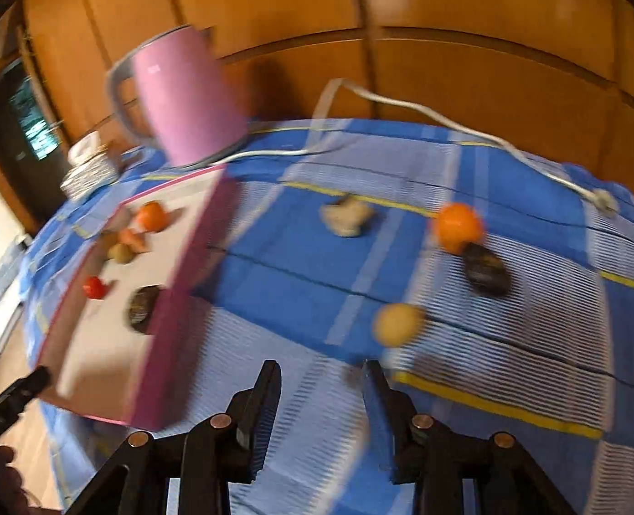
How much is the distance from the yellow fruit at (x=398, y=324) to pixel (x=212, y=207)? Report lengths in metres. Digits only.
0.217

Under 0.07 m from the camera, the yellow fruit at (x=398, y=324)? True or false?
false

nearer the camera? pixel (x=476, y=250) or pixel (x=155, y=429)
pixel (x=155, y=429)

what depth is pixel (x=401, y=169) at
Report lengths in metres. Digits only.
0.300

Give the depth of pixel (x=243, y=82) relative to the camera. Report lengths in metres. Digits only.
0.468

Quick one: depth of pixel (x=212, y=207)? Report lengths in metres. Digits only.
0.275

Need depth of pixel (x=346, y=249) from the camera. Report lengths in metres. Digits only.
0.228

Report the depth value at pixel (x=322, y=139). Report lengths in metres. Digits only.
0.383

